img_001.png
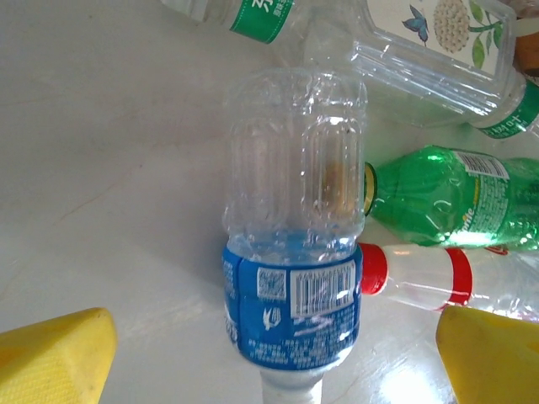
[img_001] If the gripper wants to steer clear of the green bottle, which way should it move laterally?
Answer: left
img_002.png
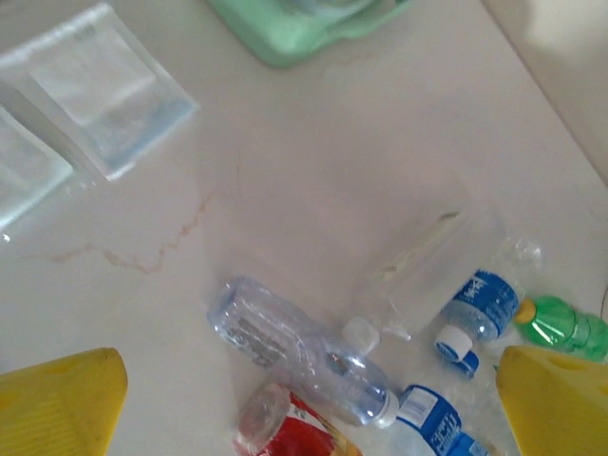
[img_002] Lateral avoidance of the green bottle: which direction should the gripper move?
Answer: left
